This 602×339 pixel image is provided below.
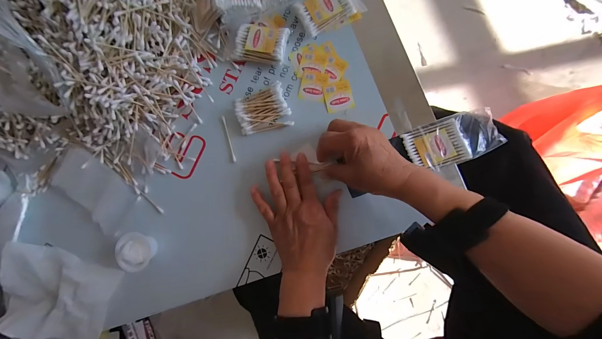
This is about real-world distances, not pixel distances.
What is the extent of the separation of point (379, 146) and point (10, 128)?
21.84 inches

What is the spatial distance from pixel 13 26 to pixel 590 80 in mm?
1264

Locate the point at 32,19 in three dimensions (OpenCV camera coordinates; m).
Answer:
(-0.424, -0.237, 0.403)

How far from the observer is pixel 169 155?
0.394 metres

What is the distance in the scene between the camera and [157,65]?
364mm

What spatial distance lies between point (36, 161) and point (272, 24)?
0.442 meters

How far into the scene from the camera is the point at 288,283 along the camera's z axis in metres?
0.313

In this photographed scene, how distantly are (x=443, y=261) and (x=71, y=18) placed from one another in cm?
54.0

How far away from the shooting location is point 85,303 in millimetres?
378

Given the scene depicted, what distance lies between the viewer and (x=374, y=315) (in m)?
0.744

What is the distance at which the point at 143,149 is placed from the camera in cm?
38.7

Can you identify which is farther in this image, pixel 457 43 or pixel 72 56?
pixel 457 43

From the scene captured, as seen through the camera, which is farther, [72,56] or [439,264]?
[72,56]

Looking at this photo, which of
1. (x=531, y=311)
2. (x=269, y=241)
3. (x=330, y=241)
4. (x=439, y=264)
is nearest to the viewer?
(x=531, y=311)

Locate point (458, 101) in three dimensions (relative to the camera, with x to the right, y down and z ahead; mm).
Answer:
(486, -209, 789)

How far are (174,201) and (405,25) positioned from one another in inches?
34.31

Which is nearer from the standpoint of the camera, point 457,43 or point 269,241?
point 269,241

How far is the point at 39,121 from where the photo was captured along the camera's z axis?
40.3 cm

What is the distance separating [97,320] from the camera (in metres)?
0.385

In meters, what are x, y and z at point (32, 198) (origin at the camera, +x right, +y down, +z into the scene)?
(-0.434, 0.048, 0.414)

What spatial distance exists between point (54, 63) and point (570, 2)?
50.09 inches

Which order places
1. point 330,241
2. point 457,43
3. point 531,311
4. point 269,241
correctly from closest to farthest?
point 531,311, point 330,241, point 269,241, point 457,43

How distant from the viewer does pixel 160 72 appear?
366mm
